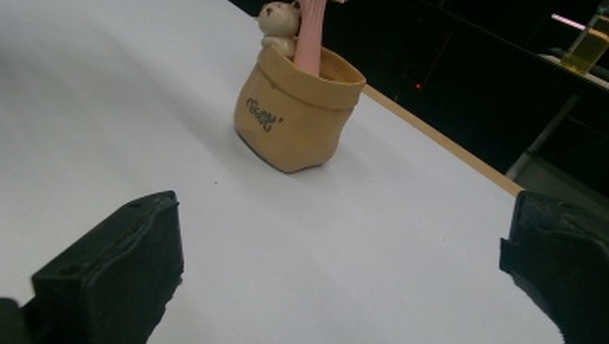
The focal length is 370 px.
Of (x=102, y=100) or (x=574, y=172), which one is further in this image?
(x=574, y=172)

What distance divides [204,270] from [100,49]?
258mm

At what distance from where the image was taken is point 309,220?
239 millimetres

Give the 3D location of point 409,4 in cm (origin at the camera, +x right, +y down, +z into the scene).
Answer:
(33.9, -54.4, 119.2)

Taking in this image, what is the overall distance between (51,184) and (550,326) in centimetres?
30.8

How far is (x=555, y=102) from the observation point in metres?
1.38

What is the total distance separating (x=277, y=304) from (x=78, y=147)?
15.2 centimetres

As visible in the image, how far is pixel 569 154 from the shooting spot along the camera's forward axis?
1414mm

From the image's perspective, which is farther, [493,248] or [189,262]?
[493,248]

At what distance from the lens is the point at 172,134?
0.872ft

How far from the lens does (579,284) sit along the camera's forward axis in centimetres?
6.7

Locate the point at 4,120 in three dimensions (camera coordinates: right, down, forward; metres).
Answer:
(-0.178, -0.030, 0.221)

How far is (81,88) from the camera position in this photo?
0.902 ft

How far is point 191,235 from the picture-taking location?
196 mm

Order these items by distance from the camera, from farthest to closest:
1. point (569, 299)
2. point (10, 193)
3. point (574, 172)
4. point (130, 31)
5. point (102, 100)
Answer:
point (574, 172) → point (130, 31) → point (102, 100) → point (10, 193) → point (569, 299)

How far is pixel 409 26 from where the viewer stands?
1559mm

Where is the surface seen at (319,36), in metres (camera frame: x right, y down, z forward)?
(0.010, -0.093, 0.253)

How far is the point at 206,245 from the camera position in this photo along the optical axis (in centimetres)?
19.3

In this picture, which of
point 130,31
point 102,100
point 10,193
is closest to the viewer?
point 10,193

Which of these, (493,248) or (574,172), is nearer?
(493,248)

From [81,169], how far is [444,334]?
8.74 inches

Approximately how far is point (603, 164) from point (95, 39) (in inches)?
66.01

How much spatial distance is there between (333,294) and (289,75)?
5.39 inches
